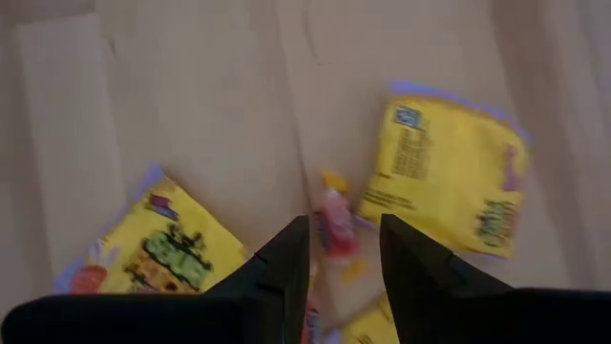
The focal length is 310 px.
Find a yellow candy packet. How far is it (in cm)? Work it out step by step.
Pixel: (449, 177)
Edge pixels: (379, 149), (521, 190)
Size in the image = sqrt((521 - 379)**2 + (190 - 149)**2) = 148 px
Real size ~ 7.3 cm
Distance from the camera = focal length * real size / size in the image = 310 * 7.3 / 148 = 15.3 cm
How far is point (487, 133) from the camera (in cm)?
15.1
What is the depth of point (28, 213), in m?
0.155
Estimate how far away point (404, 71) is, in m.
0.160
